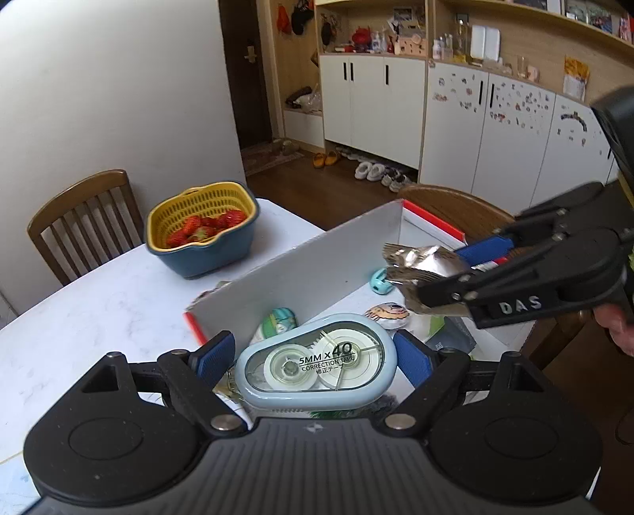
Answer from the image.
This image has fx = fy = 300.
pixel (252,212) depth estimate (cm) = 41.9
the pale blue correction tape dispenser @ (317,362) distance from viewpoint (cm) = 13.2
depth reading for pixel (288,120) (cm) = 278.5
